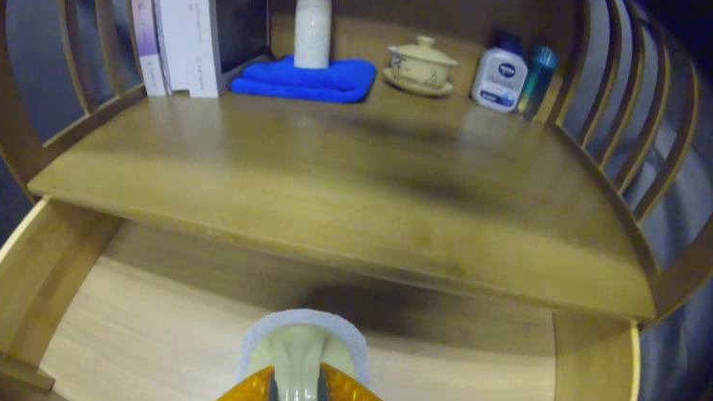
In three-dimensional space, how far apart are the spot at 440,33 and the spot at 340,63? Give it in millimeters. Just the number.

147

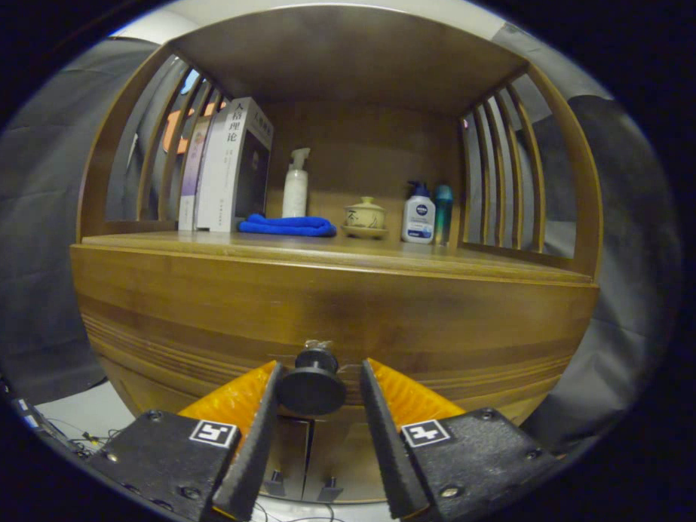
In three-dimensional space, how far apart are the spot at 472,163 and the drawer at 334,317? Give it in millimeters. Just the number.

472

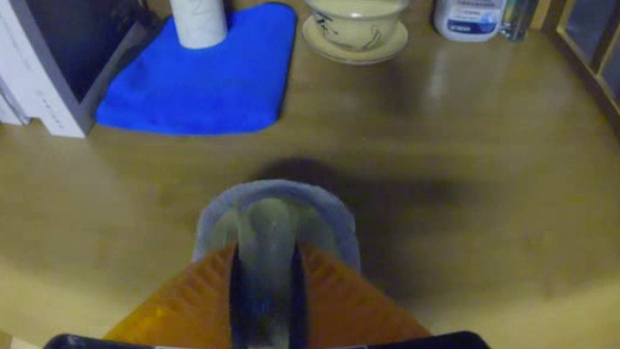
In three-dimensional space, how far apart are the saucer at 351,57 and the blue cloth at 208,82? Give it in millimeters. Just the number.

110

